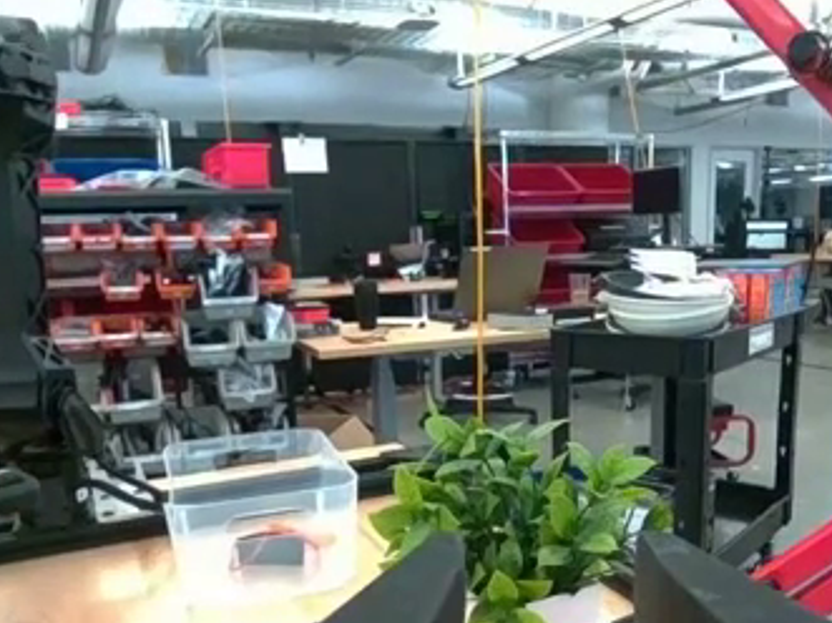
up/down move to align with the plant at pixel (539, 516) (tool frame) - 12.7 cm down
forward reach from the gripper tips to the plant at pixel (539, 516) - 26.3 cm
